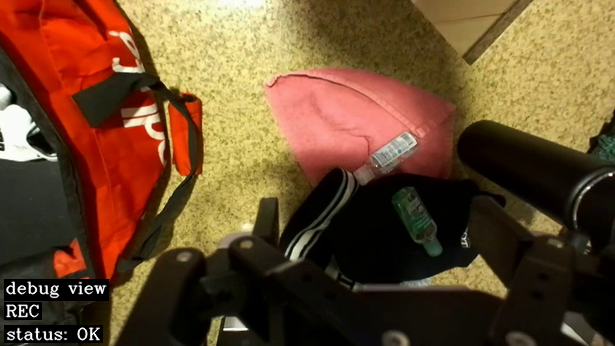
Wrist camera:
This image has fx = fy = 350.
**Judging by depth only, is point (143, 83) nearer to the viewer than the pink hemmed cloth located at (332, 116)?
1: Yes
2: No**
1

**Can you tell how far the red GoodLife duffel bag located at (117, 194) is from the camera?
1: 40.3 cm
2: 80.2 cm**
1

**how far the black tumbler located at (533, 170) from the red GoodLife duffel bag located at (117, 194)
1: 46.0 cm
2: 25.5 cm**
1

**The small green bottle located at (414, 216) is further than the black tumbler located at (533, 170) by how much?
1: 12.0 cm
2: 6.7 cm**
1

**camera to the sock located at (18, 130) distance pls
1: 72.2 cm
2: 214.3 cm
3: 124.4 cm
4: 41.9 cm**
4

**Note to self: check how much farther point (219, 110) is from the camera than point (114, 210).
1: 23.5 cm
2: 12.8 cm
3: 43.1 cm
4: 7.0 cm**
4

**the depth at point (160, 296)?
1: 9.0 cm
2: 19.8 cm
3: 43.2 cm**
1

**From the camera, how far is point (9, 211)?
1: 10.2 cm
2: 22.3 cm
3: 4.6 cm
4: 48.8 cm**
4

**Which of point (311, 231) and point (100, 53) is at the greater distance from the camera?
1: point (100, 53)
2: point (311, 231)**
2

